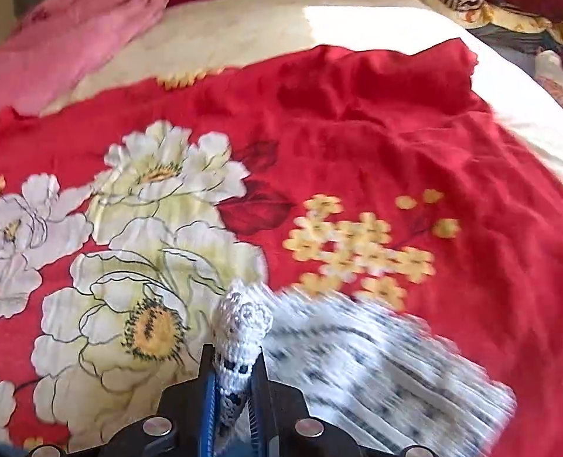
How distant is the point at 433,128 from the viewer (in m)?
0.30

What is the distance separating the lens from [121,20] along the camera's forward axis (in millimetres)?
874

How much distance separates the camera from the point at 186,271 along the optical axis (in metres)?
0.22

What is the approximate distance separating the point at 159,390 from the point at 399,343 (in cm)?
12.2

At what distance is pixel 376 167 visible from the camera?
27.6 cm

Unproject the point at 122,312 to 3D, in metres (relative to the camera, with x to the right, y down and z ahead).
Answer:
(-0.098, 0.051, 0.202)

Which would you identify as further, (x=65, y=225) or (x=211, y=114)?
(x=211, y=114)

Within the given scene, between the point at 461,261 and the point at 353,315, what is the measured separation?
94 millimetres

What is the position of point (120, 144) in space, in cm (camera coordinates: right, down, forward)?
(-15.9, -8.9, 33.2)

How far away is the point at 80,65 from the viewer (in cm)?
66.9

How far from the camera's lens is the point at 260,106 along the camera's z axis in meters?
0.35

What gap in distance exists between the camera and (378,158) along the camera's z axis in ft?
0.92

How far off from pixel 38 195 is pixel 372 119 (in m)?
0.33

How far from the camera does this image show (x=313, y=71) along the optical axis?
0.34m

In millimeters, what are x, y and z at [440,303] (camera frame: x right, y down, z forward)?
(91, 40, 186)

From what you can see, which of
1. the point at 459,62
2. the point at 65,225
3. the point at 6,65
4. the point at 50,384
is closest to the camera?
the point at 50,384

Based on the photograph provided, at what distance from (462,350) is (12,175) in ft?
1.41

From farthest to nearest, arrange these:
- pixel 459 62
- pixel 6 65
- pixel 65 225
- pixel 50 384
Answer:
pixel 6 65, pixel 459 62, pixel 65 225, pixel 50 384

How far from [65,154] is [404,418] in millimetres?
377

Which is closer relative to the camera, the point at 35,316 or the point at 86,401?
the point at 86,401

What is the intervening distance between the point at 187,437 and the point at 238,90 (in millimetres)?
337

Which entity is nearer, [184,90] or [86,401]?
[86,401]

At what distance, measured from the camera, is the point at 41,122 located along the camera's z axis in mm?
453
